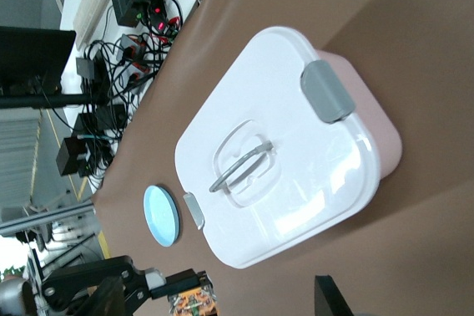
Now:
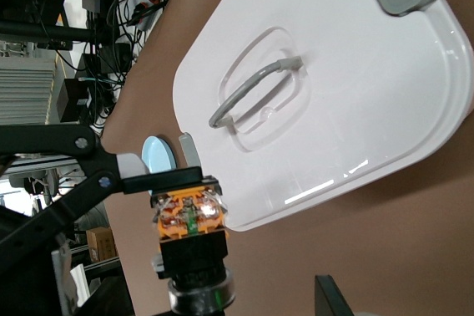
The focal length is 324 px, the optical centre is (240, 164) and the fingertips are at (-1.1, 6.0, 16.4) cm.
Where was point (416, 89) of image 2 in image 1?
[346, 170]
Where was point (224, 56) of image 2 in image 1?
[215, 136]
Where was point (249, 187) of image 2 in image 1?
[245, 234]
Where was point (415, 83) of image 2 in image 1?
[344, 166]
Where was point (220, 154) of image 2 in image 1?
[219, 208]
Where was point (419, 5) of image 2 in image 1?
[340, 117]
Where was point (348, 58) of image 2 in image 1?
[302, 147]
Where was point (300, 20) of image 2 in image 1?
[268, 117]
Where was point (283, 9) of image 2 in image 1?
[255, 109]
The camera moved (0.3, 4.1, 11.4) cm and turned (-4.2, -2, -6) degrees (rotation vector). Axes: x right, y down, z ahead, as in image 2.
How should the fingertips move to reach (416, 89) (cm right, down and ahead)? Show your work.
Match in image 1: (346, 170)
Lens distortion: small
Without the rotation = (346, 170) rotated by (4.2, 2, 6) degrees = (359, 158)
Shift in y = 158 - 89 = 69 px
Pixels from centre = 158 - 164 = -6 px
Depth = (focal length * move down - pixels from centre * move ahead) / shift = (324 * 4.1 - (-6) * 11.4) / 69 = (1328.4 - (-68.4)) / 69 = 1396.8 / 69 = 20.2 cm
Right of the camera = (x - centre x) * depth / focal length = (416 - 240) * 20.2 / 324 = 11.0 cm
Down from the camera = (y - centre y) * depth / focal length = (89 - 164) * 20.2 / 324 = -4.7 cm
From the fingertips = (right, down, depth) - fingertips = (11.0, -4.7, 20.2) - (-1.1, 6.0, 16.4) = (12.1, -10.7, 3.8) cm
Between the fingers? no
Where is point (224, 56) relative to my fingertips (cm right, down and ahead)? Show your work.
Match in image 1: (215, 136)
Lens distortion: small
Without the rotation = (215, 136) rotated by (4.2, 2, 6) degrees = (230, 110)
Shift in y = 110 - 56 = 54 px
Pixels from centre = 110 - 164 = -54 px
Depth = (focal length * move down - pixels from centre * move ahead) / shift = (324 * 4.1 - (-54) * 11.4) / 54 = (1328.4 - (-615.6)) / 54 = 1944 / 54 = 36.0 cm
Right of the camera = (x - centre x) * depth / focal length = (224 - 240) * 36.0 / 324 = -1.8 cm
Down from the camera = (y - centre y) * depth / focal length = (56 - 164) * 36.0 / 324 = -12.0 cm
From the fingertips = (right, down, depth) - fingertips = (-1.8, -12.0, 36.0) - (-1.1, 6.0, 16.4) = (-0.7, -18.0, 19.6) cm
Between the fingers? no
